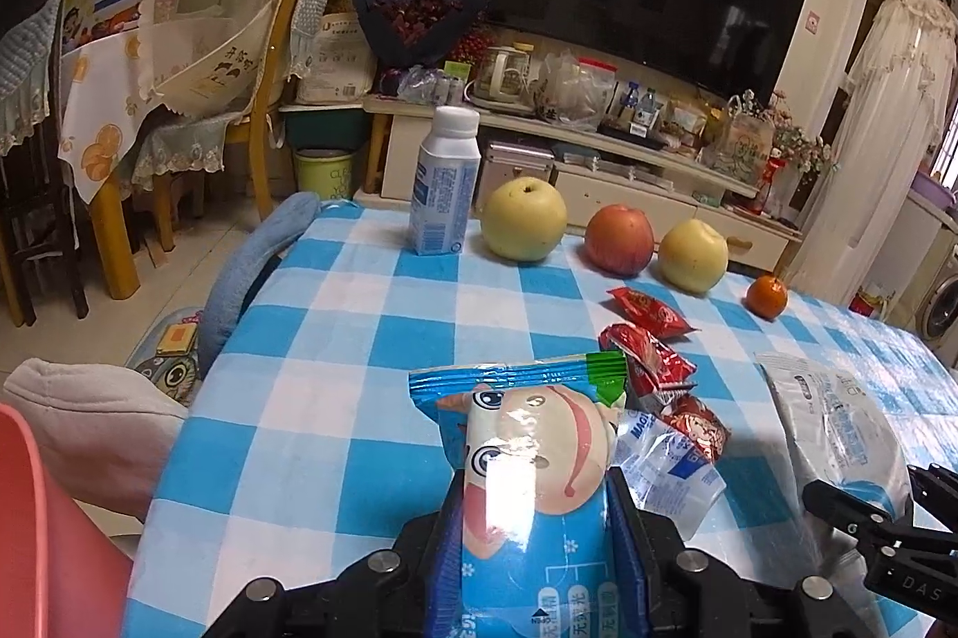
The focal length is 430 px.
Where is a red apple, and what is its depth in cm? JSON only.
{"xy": [620, 233], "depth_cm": 39.8}
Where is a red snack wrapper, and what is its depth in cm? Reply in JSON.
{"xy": [647, 310], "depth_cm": 35.7}
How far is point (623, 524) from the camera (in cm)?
9.2
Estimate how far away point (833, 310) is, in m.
0.582
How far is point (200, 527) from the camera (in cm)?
14.3
